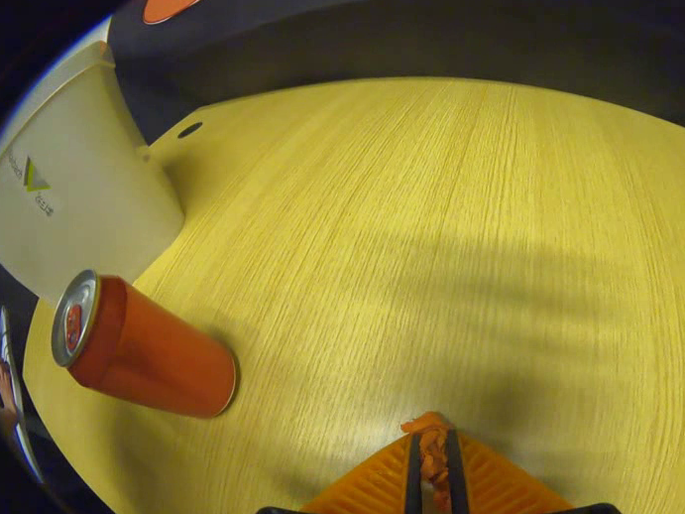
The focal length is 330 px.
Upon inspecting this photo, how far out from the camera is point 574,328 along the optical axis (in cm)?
14.1

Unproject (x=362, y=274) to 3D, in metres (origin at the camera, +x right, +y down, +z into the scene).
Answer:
(0.013, 0.013, 0.207)

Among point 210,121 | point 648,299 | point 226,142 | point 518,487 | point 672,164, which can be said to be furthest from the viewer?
point 210,121

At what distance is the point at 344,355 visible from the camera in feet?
0.575

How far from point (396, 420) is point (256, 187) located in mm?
269

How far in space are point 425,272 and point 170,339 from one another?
0.506 ft

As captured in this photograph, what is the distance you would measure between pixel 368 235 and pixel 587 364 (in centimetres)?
17.1

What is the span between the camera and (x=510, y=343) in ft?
0.490

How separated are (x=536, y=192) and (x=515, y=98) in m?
0.218

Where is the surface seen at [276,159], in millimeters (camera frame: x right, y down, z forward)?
(-79, -122, 338)

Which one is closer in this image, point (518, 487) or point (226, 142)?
point (518, 487)

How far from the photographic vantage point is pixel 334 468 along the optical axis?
136 mm

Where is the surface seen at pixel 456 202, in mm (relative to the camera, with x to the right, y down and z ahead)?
(82, -47, 225)

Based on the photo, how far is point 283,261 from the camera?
9.27 inches

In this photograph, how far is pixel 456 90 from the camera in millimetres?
362

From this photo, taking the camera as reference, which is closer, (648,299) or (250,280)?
(648,299)

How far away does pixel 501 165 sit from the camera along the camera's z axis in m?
0.242

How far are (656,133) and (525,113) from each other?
0.196 meters

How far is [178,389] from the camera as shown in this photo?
0.454 ft

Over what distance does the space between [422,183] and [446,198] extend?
29 millimetres

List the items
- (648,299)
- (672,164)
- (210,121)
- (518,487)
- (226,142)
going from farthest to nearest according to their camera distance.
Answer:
(210,121), (226,142), (672,164), (648,299), (518,487)

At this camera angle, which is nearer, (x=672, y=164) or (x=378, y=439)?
(x=378, y=439)

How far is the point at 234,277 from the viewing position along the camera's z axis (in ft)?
0.799
